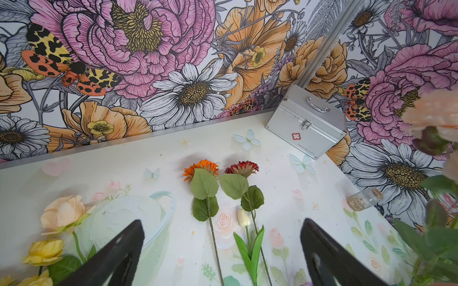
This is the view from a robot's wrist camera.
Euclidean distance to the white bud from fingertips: 14.4 in.
